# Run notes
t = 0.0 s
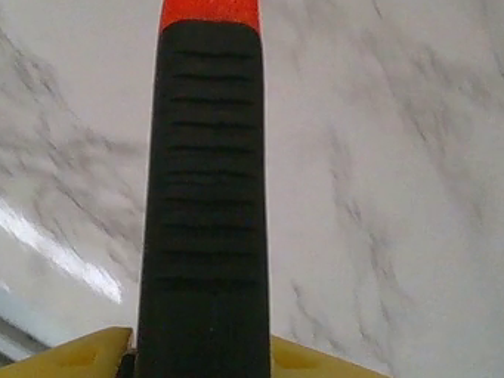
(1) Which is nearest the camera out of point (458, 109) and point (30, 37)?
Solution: point (30, 37)
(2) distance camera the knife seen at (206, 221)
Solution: roughly 0.065 meters
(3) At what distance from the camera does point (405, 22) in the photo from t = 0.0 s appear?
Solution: roughly 0.281 meters
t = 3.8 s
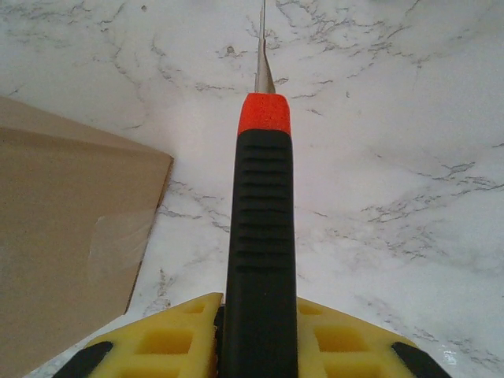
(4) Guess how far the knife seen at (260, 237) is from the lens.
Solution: roughly 0.065 meters
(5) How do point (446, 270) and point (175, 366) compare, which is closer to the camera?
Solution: point (175, 366)
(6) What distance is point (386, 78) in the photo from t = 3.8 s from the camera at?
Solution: roughly 0.203 meters
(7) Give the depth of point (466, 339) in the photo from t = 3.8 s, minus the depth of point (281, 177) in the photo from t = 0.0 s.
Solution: -0.097 meters
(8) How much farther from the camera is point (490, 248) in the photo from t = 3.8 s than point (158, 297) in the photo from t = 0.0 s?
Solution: 0.126 meters
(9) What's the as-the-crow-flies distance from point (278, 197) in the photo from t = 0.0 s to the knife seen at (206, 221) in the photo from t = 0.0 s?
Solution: roughly 0.228 meters
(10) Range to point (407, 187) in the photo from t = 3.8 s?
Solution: roughly 0.200 meters
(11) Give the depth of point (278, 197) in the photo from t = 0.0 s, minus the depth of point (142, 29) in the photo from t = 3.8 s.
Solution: 0.046 meters
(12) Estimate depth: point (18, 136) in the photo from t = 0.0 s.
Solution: roughly 0.253 meters
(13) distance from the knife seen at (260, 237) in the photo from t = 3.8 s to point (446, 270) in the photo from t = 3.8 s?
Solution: roughly 0.182 meters
